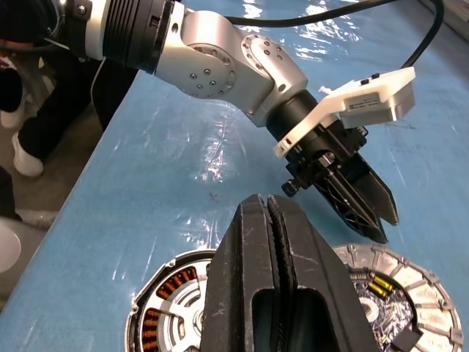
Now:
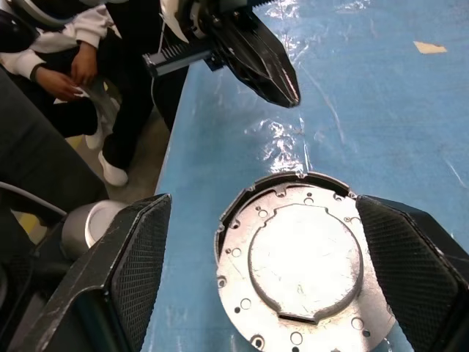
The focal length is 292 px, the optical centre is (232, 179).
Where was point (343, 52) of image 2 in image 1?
hidden
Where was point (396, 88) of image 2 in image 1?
hidden
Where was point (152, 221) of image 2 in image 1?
on the gripper
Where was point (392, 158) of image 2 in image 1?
hidden
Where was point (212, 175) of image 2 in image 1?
[117, 225]
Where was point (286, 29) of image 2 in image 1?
hidden
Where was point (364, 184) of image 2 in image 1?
hidden
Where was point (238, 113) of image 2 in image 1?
[162, 161]
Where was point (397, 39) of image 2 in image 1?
hidden
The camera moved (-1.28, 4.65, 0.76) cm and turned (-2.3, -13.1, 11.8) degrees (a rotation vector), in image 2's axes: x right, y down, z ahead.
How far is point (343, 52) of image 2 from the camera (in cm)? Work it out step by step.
In image 1: hidden, so can't triangulate
Estimated depth ≈ 34.2 cm
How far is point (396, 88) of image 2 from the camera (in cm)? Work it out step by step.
In image 1: hidden, so can't triangulate
Estimated depth ≈ 28.3 cm
